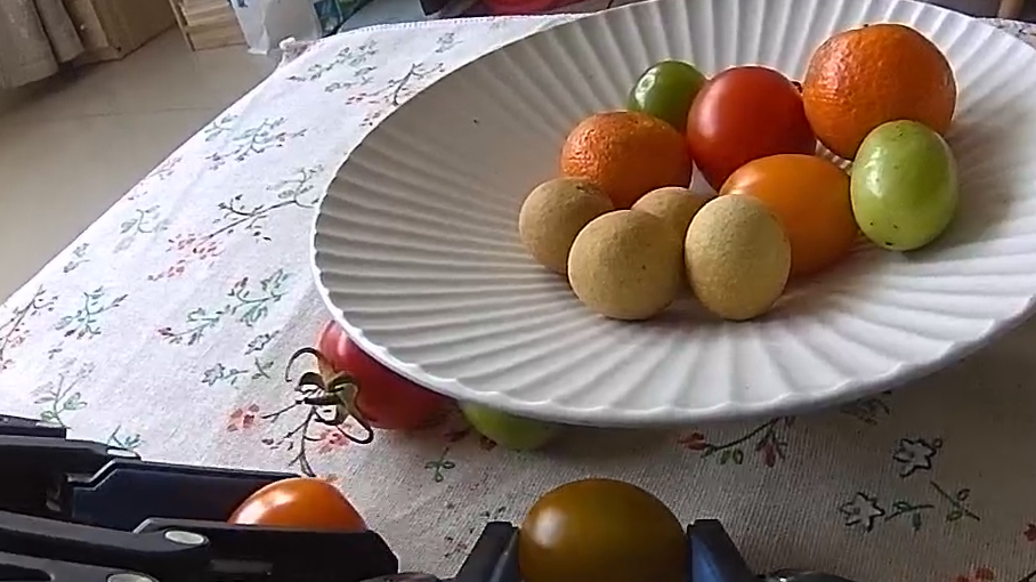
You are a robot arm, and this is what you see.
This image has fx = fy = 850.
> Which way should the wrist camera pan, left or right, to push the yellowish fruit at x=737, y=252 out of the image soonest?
Left
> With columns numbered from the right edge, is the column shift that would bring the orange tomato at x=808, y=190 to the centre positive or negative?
Positive
